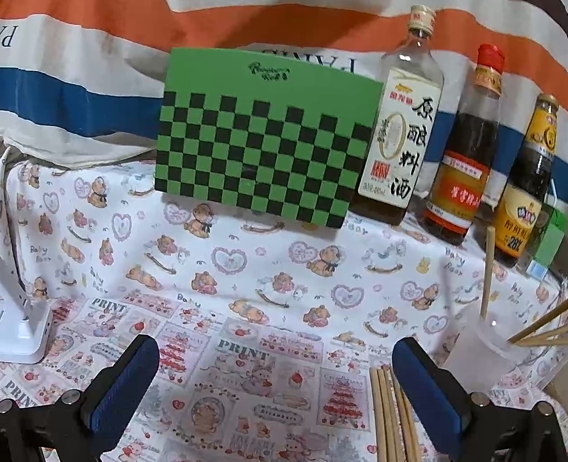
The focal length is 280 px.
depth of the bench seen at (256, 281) 28.7 centimeters
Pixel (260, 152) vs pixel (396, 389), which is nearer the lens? Pixel (260, 152)
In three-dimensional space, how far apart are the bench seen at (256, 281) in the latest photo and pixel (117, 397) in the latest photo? 22.6 centimeters
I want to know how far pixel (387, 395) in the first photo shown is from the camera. 24.0 centimeters
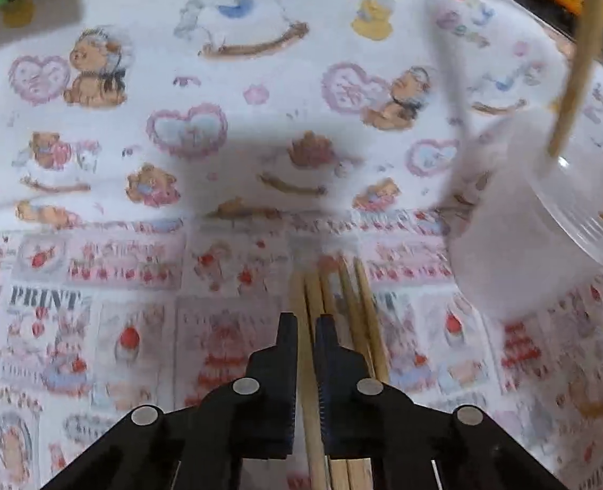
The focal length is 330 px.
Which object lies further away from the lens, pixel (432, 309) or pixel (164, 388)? Pixel (432, 309)
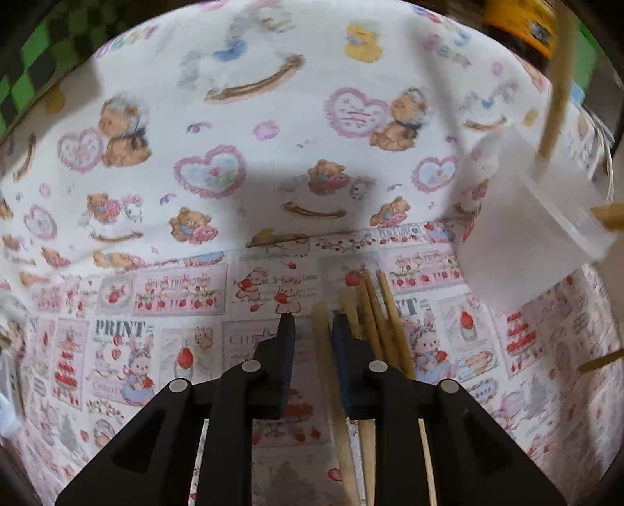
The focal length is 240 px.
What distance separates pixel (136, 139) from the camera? 7.4 centimeters
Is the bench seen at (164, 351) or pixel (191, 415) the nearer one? Pixel (191, 415)
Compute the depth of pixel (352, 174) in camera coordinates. 12.2 centimeters
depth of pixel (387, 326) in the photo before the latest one 16.6 centimeters
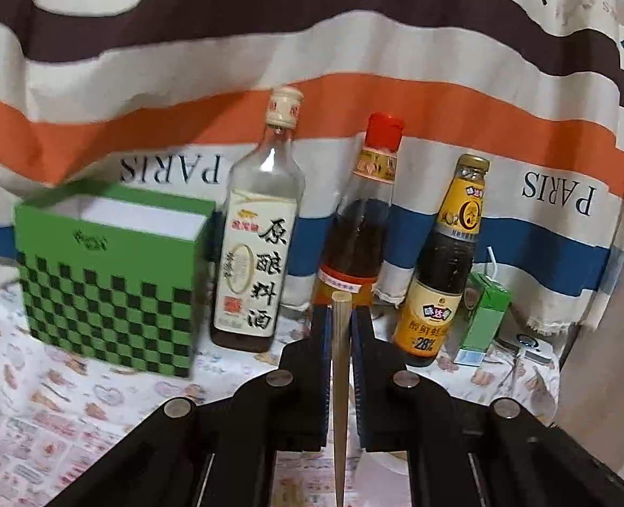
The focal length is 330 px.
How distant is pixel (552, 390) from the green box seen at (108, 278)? 57.6 centimeters
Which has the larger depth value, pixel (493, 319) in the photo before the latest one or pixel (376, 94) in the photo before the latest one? Pixel (493, 319) in the photo before the latest one
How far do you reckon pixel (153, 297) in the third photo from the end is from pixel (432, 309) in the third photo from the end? 15.3 centimeters
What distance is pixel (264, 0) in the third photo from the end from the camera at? 8.6 centimeters
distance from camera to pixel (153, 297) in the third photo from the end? 15.4 centimeters
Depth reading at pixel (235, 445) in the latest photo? 5.8 centimeters
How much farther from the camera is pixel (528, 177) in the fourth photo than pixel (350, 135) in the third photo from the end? 20.3 centimeters
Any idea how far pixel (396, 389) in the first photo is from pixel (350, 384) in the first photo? 5.6 centimeters
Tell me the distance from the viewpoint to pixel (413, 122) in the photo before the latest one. 9.7 centimeters
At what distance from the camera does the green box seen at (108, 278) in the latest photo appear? 22.0 centimeters
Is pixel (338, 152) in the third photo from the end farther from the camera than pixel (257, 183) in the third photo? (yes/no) Yes
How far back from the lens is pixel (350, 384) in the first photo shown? 25.0 centimeters
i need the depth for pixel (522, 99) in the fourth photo 29.9 centimeters
